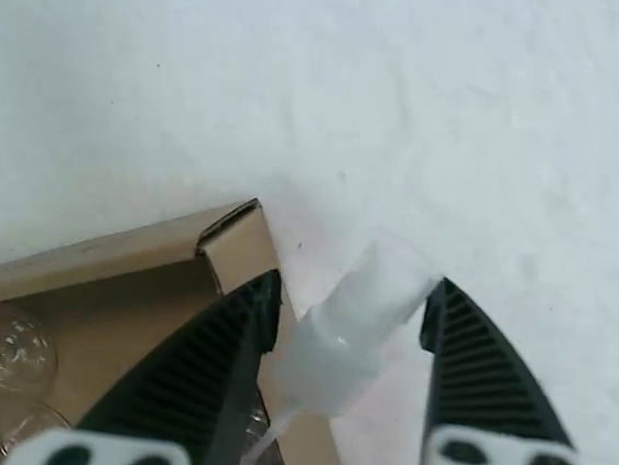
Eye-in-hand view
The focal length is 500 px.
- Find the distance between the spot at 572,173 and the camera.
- about 174 mm
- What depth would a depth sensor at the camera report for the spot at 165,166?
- about 204 mm
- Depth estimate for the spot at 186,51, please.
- about 193 mm
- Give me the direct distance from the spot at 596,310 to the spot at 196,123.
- about 167 mm
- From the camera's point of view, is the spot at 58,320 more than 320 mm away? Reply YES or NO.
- NO
